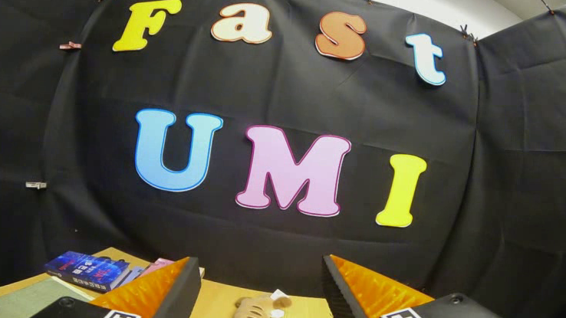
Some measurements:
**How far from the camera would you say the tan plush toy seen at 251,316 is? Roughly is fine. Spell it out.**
four hundred ninety-six millimetres

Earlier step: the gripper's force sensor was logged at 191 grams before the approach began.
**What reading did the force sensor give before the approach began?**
191 grams

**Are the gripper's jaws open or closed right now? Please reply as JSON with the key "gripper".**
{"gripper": "open"}

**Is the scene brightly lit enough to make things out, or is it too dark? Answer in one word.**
Bright

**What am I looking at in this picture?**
A wide-angle view from a gripper shows a light-coloured table with a few objects on it in front of a black backdrop decorated with large, colourful cut-out letters.

